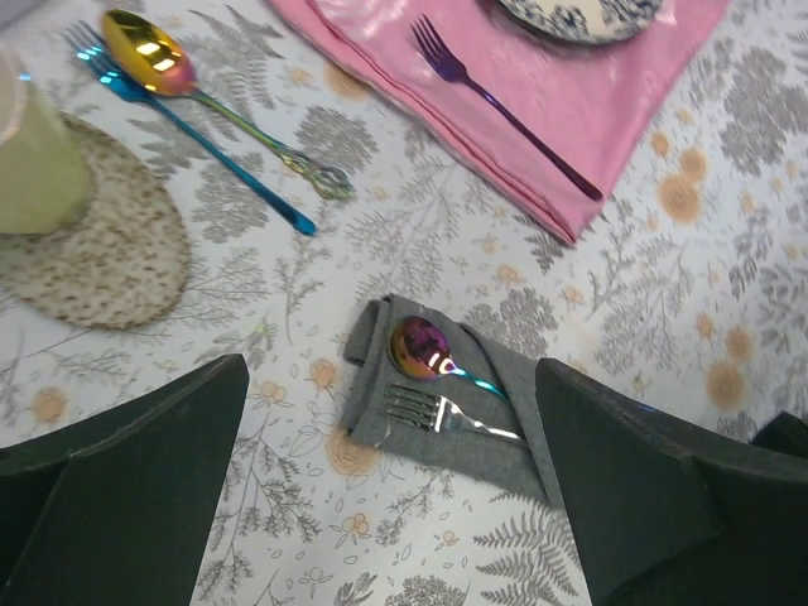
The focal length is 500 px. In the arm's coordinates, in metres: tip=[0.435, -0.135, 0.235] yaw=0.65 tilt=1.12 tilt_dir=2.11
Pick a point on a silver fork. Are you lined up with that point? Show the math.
Silver fork: pixel (410, 407)
Going straight down, the gripper lands at: (326, 398)
Offset right in the picture ~ 0.056 m
Offset up in the picture ~ -0.006 m
Picture right, in the arm's axes = (cos(yaw), sin(yaw)) = (cos(0.65), sin(0.65)) = (0.796, 0.605)
Picture up, in the arm's axes = (-sin(yaw), cos(yaw)) = (-0.605, 0.796)
Move = offset right * picture right + offset up * picture up = 0.056 * (0.796, 0.605) + (-0.006) * (-0.605, 0.796) = (0.048, 0.029) m
New position = tip + move = (0.435, -0.135) + (0.048, 0.029) = (0.483, -0.106) m
Distance to move = sqrt(0.048**2 + 0.029**2) = 0.056 m
Lined up (within 0.02 m)? 0.056 >= 0.02, so no
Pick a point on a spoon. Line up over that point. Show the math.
Spoon: pixel (144, 51)
Going straight down, the gripper lands at: (326, 398)
Offset right in the picture ~ -0.136 m
Offset up in the picture ~ 0.230 m
Picture right, in the arm's axes = (cos(yaw), sin(yaw)) = (cos(0.65), sin(0.65)) = (0.796, 0.605)
Picture up, in the arm's axes = (-sin(yaw), cos(yaw)) = (-0.605, 0.796)
Move = offset right * picture right + offset up * picture up = -0.136 * (0.796, 0.605) + 0.230 * (-0.605, 0.796) = (-0.247, 0.101) m
New position = tip + move = (0.435, -0.135) + (-0.247, 0.101) = (0.188, -0.034) m
Distance to move = sqrt((-0.247)**2 + 0.101**2) = 0.267 m
Lined up already (within 0.02 m)? 0.267 >= 0.02, so no
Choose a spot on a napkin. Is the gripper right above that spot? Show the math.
Napkin: pixel (503, 463)
Going straight down, the gripper lands at: (326, 398)
Offset right in the picture ~ 0.125 m
Offset up in the picture ~ -0.045 m
Picture right, in the arm's axes = (cos(yaw), sin(yaw)) = (cos(0.65), sin(0.65)) = (0.796, 0.605)
Picture up, in the arm's axes = (-sin(yaw), cos(yaw)) = (-0.605, 0.796)
Move = offset right * picture right + offset up * picture up = 0.125 * (0.796, 0.605) + (-0.045) * (-0.605, 0.796) = (0.127, 0.040) m
New position = tip + move = (0.435, -0.135) + (0.127, 0.040) = (0.562, -0.095) m
Distance to move = sqrt(0.127**2 + 0.040**2) = 0.133 m
Lined up (within 0.02 m)? 0.133 >= 0.02, so no
